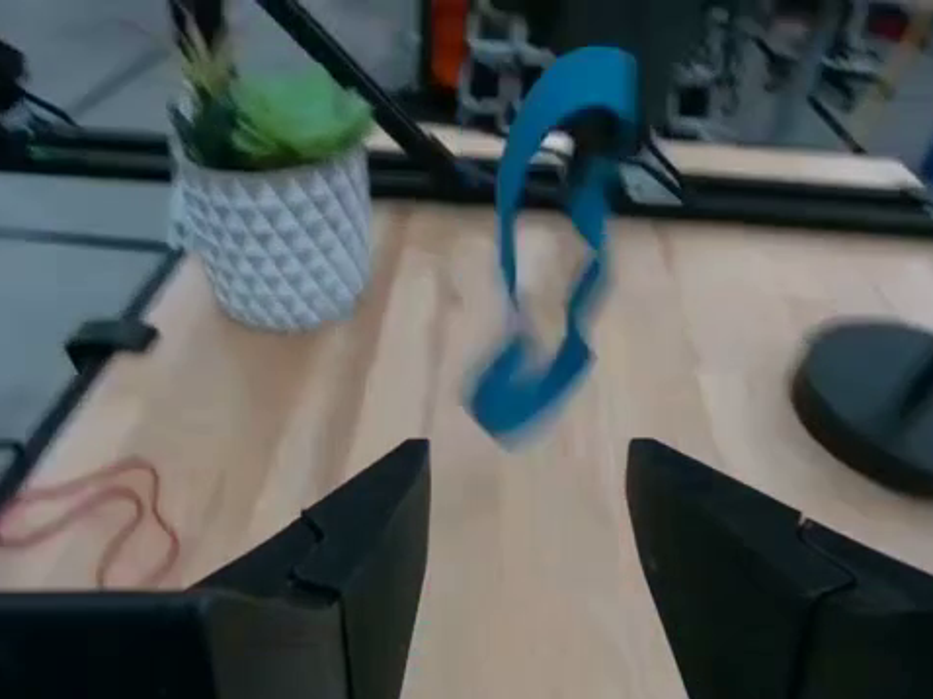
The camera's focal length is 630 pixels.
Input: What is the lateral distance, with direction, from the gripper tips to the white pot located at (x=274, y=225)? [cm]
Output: 13.7 cm to the left or so.
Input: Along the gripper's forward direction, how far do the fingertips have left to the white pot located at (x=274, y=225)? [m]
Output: Something like 0.320 m.
